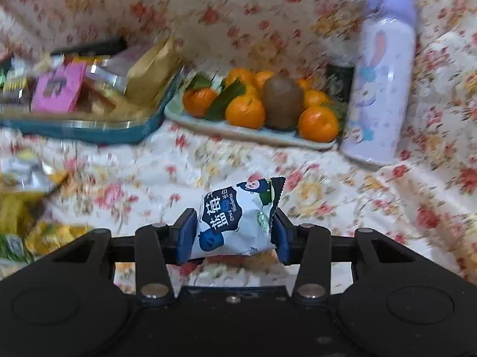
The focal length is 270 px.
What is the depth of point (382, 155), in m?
0.24
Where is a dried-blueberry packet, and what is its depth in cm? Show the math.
Location: (237, 218)
Edges: (236, 184), (240, 255)
Size in the image = √((240 - 236)² + (255 - 184)²) = 71 px
Real size ≈ 3.6 cm
Depth = focal length × real size / size in the image = 270 × 3.6 / 71 = 13.7 cm
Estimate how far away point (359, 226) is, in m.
0.19
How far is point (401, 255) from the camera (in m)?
0.07
